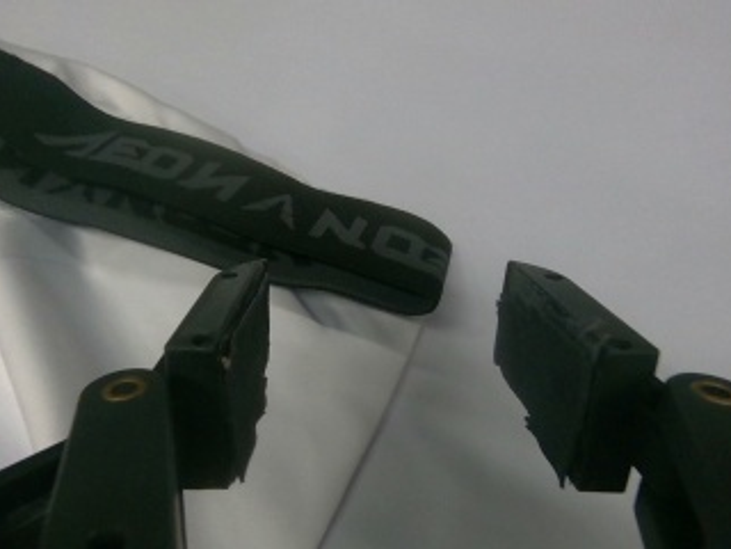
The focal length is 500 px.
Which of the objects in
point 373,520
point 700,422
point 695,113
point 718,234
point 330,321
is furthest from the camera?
point 695,113

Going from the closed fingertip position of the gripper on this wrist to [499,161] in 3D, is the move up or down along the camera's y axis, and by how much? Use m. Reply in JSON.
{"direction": "up", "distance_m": 0.049}

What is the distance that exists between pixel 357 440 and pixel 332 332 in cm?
3.3

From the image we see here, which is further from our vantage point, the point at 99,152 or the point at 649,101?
the point at 649,101

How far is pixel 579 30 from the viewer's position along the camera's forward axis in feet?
0.74

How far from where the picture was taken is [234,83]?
20.2 centimetres

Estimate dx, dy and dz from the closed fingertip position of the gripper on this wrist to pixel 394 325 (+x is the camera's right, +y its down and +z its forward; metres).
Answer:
(0.007, 0.010, 0.044)

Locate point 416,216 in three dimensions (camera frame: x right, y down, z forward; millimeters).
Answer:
(17, -19, 166)

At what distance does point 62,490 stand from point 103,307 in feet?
0.35

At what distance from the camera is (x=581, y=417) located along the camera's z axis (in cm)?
7.4

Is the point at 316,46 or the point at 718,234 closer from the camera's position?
the point at 718,234

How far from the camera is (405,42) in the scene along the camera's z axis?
0.718 ft

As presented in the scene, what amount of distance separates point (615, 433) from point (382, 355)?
0.08 m

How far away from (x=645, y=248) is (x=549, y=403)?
0.12 metres

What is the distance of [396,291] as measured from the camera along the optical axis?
15.2 cm

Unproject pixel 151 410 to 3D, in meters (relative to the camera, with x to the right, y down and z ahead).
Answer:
(-0.027, 0.017, 0.062)

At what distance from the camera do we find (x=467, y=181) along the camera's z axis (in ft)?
0.60

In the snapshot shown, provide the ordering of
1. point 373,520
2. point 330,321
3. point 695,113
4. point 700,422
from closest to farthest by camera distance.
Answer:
point 700,422, point 373,520, point 330,321, point 695,113

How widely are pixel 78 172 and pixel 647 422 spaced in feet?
0.55

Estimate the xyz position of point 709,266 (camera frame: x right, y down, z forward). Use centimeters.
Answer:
(11.4, -0.3, 17.2)

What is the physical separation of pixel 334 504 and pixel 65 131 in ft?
0.49

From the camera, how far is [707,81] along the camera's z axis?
214 mm

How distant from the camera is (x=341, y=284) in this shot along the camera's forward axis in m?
0.15

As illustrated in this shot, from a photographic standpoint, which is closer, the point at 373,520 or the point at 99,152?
the point at 373,520

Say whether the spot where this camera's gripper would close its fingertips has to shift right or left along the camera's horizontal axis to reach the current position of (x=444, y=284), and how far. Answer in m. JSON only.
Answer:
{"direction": "right", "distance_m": 0.024}

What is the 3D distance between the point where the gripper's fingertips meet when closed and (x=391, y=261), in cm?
3.8

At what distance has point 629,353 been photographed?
0.07 meters
